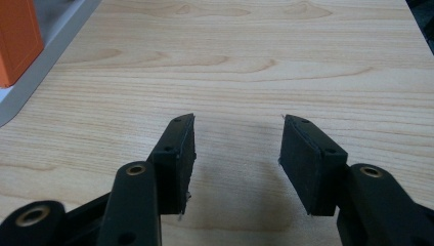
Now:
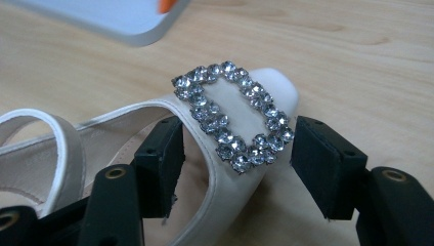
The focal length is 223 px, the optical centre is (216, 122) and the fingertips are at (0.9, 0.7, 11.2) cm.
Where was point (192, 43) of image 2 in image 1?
[56, 114]
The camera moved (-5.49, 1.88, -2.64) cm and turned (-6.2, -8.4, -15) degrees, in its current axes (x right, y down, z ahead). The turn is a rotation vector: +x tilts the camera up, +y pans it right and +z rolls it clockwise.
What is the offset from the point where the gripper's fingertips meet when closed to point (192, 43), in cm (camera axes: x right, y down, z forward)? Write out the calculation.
Same point in image 1: (56, 114)
Lens distortion: small
Corrected for the turn = (56, 114) rotated by (6.2, 8.4, 15) degrees = (108, 57)
Disparity in x = 108 - 192 = -84 px
Pixels from centre = 108 - 216 = -108 px
Depth = (focal length * move right - pixels from centre * move ahead) / disparity = (223 * (-5.49) - (-108) * (-2.64)) / (-84) = (-1224.27 - 285.12) / (-84) = -1509.39 / (-84) = 18.0 cm
Right of the camera = (x - centre x) * depth / focal length = (192 - 216) * 18.0 / 223 = -1.9 cm
Down from the camera = (y - centre y) * depth / focal length = (43 - 122) * 18.0 / 223 = -6.4 cm
Offset = (right, down, depth) - fingertips = (-1.9, -6.4, 18.0) - (0.9, 0.7, 11.2) = (-2.8, -7.1, 6.8) cm
Would the fingertips close on that exact spot? no
